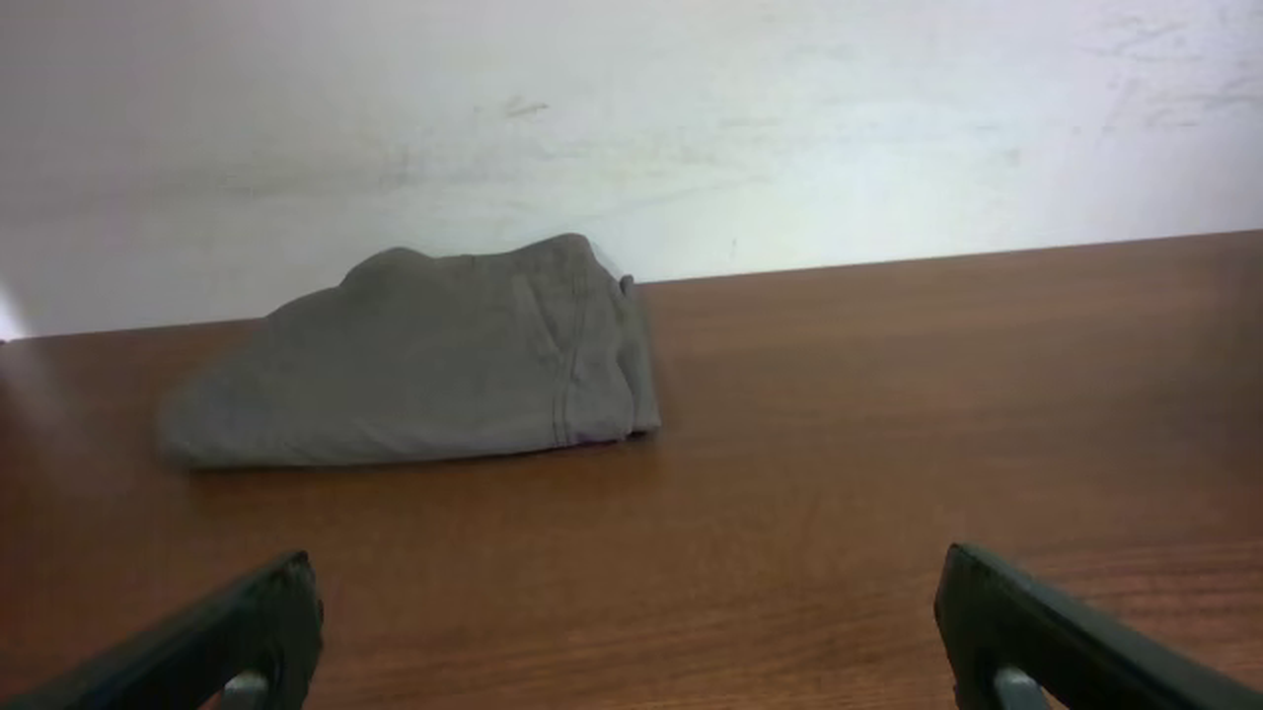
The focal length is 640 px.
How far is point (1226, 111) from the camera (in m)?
0.60
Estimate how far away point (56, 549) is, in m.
0.36
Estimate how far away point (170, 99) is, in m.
0.53
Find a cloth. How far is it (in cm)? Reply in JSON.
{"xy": [462, 355], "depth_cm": 46.2}
